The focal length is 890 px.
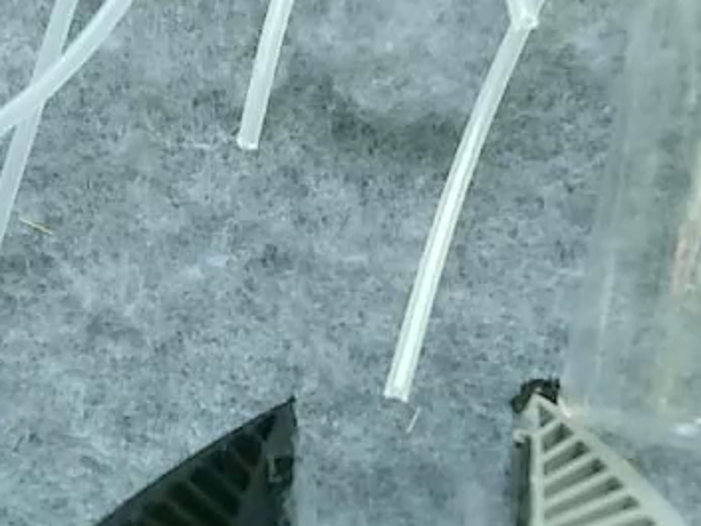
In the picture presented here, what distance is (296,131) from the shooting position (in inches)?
5.49

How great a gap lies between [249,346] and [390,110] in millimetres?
42

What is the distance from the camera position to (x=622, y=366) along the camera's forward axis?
13.1 centimetres

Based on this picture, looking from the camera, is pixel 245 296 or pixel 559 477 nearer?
pixel 559 477

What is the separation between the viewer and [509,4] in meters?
0.137

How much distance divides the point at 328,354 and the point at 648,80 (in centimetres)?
6.2

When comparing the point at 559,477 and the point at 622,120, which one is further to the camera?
the point at 622,120

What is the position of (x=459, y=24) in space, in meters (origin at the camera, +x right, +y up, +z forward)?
(0.016, 0.036, 0.137)

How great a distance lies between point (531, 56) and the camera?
13.6cm

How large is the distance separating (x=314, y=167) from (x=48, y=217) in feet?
0.144

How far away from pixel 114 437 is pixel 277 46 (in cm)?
6.6

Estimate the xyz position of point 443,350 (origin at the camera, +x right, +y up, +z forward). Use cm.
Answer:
(1.4, -1.3, 13.4)

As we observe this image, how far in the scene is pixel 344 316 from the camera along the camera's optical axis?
0.136m

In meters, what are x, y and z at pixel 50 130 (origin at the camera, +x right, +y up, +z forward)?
(-0.048, 0.021, 0.145)

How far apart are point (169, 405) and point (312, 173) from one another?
0.139 feet

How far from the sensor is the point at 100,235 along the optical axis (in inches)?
5.59

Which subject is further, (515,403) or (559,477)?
(515,403)

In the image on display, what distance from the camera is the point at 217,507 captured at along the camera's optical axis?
10.8cm

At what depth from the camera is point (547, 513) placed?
10.4 centimetres

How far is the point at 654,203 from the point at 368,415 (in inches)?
2.05

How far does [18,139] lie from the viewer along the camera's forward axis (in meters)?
0.145
